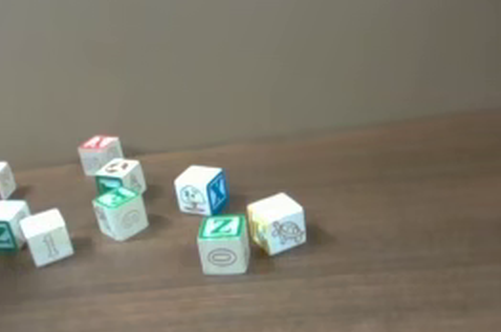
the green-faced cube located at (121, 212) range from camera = 0.49 metres
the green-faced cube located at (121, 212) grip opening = 0.04 metres
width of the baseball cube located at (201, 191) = 0.04 metres
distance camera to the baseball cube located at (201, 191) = 0.50 metres
